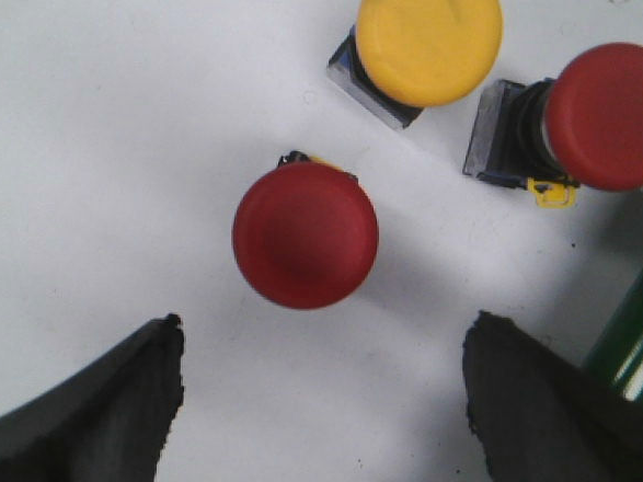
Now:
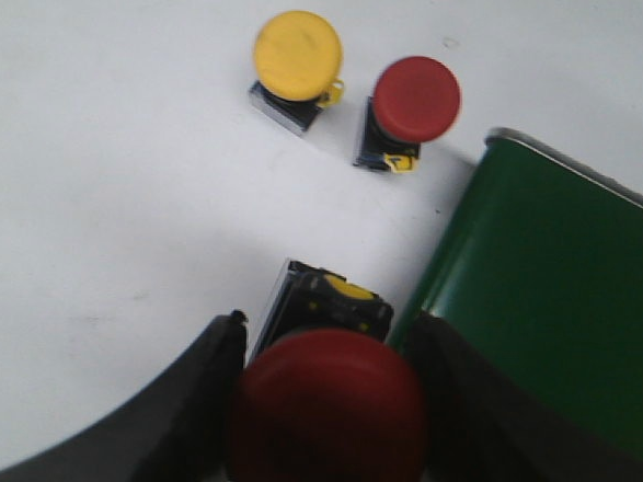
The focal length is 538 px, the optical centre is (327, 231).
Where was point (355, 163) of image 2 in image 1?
[468, 173]
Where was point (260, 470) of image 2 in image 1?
moved
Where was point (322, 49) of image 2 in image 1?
[475, 26]
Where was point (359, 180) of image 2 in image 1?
[470, 194]
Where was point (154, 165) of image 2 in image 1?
[191, 159]
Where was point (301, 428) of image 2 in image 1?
moved
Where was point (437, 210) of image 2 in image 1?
[573, 243]
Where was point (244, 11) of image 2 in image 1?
out of view
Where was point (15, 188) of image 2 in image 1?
[2, 180]
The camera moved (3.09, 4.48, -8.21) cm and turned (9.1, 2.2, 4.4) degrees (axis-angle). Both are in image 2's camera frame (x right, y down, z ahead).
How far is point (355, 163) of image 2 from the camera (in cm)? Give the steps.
Same point in image 1: (468, 173)
Lens distortion: small
Without the rotation = (468, 173) rotated by (-9.1, -2.2, -4.4) degrees = (444, 249)
Parallax in x = 444 − 355 = 89 px
Pixels from centre = 444 − 327 = 117 px
Depth = (focal length × move right − pixels from centre × move ahead) / parallax = (538 × 3.09 − 117 × (-8.21)) / 89 = (1662.42 − (-960.57)) / 89 = 2622.99 / 89 = 29.5 cm
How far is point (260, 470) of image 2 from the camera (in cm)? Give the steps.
Same point in image 1: it moved, so can't triangulate
Depth ≈ 9.3 cm
